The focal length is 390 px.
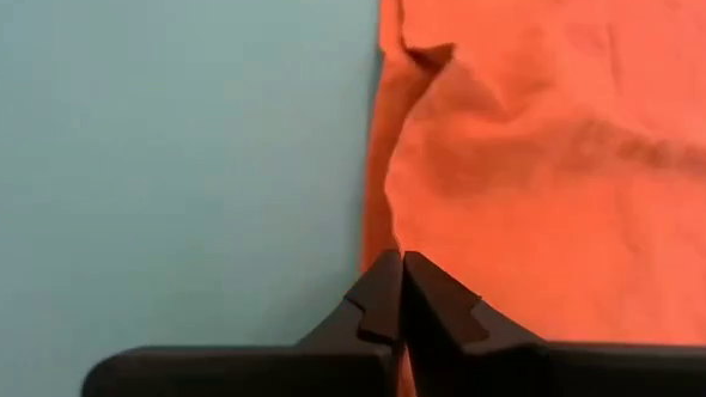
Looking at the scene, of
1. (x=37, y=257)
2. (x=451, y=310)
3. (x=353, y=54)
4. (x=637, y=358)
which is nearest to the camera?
(x=637, y=358)

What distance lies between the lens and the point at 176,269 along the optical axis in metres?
0.13

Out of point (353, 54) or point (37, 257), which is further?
point (353, 54)

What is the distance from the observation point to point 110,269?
0.12m

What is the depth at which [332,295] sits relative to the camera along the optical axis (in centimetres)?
13.4

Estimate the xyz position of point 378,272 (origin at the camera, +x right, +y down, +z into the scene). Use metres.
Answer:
(0.006, 0.017, 0.088)

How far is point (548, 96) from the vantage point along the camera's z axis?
158mm

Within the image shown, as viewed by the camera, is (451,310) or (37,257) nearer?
(451,310)

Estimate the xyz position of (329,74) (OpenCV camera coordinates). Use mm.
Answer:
(-9, -50, 157)

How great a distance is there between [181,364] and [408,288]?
5.9 centimetres

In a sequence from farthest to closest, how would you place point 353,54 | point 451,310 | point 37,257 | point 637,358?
point 353,54, point 37,257, point 451,310, point 637,358

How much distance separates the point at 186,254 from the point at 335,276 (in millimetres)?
50

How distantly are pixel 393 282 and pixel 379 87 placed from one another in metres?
0.10

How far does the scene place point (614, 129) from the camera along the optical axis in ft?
0.52

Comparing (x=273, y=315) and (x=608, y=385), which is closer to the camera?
(x=608, y=385)

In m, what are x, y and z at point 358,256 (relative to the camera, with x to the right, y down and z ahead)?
(0.002, 0.021, 0.139)

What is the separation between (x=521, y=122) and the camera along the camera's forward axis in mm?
154

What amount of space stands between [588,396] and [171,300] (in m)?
0.12

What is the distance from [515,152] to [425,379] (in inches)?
4.15

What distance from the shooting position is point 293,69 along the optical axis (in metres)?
0.16

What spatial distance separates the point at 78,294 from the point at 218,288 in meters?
0.04

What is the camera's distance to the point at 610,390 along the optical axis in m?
0.03

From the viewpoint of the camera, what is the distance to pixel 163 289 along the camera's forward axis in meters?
0.12
